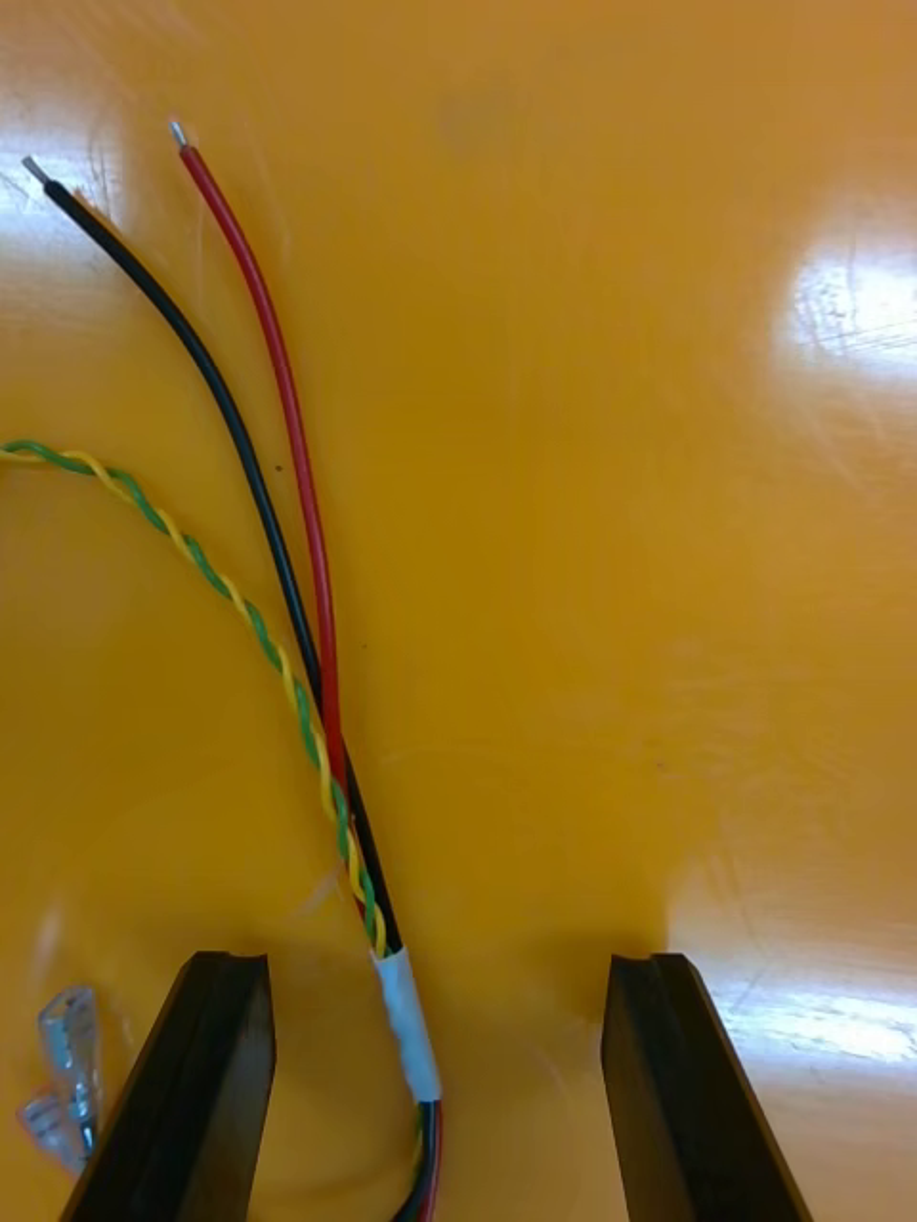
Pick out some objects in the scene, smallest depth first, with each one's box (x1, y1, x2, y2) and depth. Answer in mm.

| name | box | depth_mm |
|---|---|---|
| multicolored wire cable | [0, 439, 388, 959] | 91 |
| multicolored wire cable | [23, 134, 443, 1222] | 101 |

